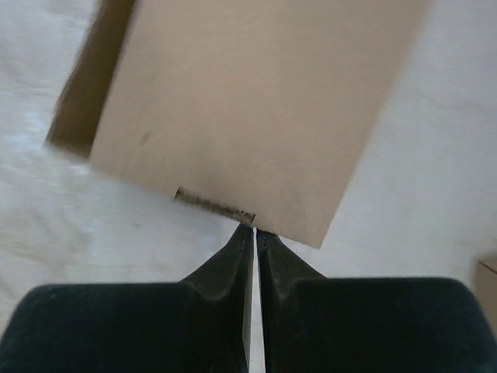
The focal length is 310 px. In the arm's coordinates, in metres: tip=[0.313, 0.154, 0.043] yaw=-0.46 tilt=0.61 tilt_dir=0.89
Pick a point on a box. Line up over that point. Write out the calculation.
Box: at (241, 108)
Going straight down, the gripper lands at: (242, 199)
Offset right in the image ≈ -0.007 m
Offset up in the image ≈ 0.055 m
Image right, in the arm's axes = (cos(yaw), sin(yaw)) = (cos(-0.46), sin(-0.46)) = (0.896, -0.444)
Image up, in the arm's axes = (-sin(yaw), cos(yaw)) = (0.444, 0.896)
Move = offset right × image right + offset up × image up = -0.007 × (0.896, -0.444) + 0.055 × (0.444, 0.896) = (0.018, 0.052) m
Target = tip + move = (0.313, 0.154) + (0.018, 0.052) = (0.331, 0.206) m
Length of the move = √(0.018² + 0.052²) = 0.055 m
Already lined up (within 0.02 m)? 0.055 ≥ 0.02, so no
